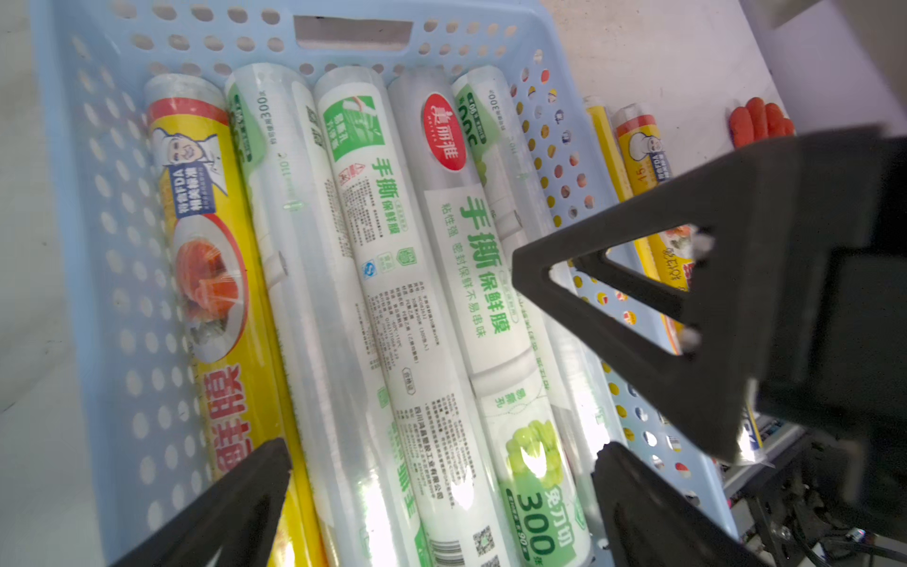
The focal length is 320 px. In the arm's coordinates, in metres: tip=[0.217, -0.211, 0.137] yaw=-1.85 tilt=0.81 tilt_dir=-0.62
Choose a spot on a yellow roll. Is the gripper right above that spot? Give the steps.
Yellow roll: pixel (216, 314)
Where the gripper would land: (397, 423)
Error right in the picture ≈ -0.090 m
Error up in the picture ≈ 0.050 m
Picture right, in the arm's axes = (cos(yaw), sin(yaw)) = (cos(-1.85), sin(-1.85)) = (-0.276, -0.961)
Picture up, in the arm's axes = (-sin(yaw), cos(yaw)) = (0.961, -0.276)
Move = error right * picture right + error up * picture up = -0.090 * (-0.276, -0.961) + 0.050 * (0.961, -0.276) = (0.073, 0.073) m
Target = tip + move = (0.217, -0.211) + (0.073, 0.073) = (0.290, -0.138) m
Distance to move = sqrt(0.073^2 + 0.073^2) = 0.103 m
Lined up (within 0.02 m)? 0.103 >= 0.02, so no
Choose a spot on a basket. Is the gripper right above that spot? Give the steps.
Basket: pixel (74, 274)
Where the gripper would land: (397, 423)
Error right in the picture ≈ -0.120 m
Error up in the picture ≈ 0.054 m
Picture right, in the arm's axes = (cos(yaw), sin(yaw)) = (cos(-1.85), sin(-1.85)) = (-0.276, -0.961)
Picture up, in the arm's axes = (-sin(yaw), cos(yaw)) = (0.961, -0.276)
Move = error right * picture right + error up * picture up = -0.120 * (-0.276, -0.961) + 0.054 * (0.961, -0.276) = (0.085, 0.100) m
Target = tip + move = (0.217, -0.211) + (0.085, 0.100) = (0.302, -0.111) m
Distance to move = sqrt(0.085^2 + 0.100^2) = 0.131 m
Lined up (within 0.02 m)? 0.131 >= 0.02, so no
